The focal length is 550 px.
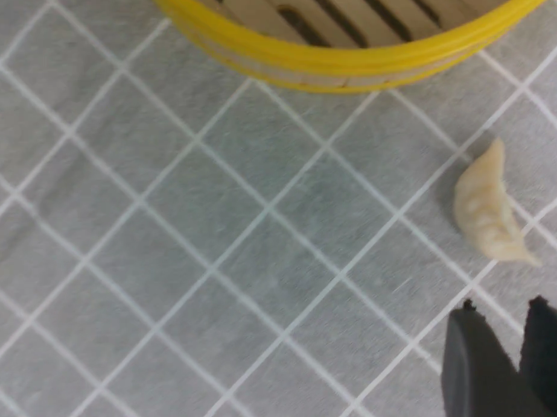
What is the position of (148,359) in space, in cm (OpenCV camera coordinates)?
(-6.4, 7.4, 27.0)

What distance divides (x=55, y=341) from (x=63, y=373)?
0.054 ft

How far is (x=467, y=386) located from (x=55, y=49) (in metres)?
0.252

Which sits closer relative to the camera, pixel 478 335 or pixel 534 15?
pixel 478 335

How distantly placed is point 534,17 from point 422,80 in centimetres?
5.9

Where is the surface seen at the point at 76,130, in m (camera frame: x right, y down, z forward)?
(-0.098, -0.038, 0.269)

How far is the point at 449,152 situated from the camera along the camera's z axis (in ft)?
0.849

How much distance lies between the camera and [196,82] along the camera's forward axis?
0.264 metres

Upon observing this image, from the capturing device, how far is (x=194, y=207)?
10.47 inches

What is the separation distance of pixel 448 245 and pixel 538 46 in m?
0.101

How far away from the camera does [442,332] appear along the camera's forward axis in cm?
26.2

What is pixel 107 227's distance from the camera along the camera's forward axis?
0.883 ft

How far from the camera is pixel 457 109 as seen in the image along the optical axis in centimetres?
25.8

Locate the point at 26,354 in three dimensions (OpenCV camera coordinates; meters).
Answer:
(-0.125, 0.072, 0.274)

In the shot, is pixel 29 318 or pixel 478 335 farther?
pixel 29 318

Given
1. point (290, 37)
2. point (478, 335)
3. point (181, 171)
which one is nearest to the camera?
point (478, 335)

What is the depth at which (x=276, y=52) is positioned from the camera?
198 mm

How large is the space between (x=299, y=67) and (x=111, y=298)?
0.485ft

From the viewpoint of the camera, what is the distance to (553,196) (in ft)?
0.842

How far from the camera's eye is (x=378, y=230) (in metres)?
0.262

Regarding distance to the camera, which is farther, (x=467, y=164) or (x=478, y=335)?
(x=467, y=164)

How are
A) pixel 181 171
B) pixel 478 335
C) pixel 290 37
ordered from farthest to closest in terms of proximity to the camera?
pixel 181 171 → pixel 290 37 → pixel 478 335

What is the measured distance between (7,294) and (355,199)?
17.8 cm
